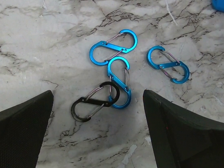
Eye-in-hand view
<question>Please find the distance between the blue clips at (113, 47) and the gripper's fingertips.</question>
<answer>The blue clips at (113, 47) lies roughly 1.9 in from the fingertips.</answer>
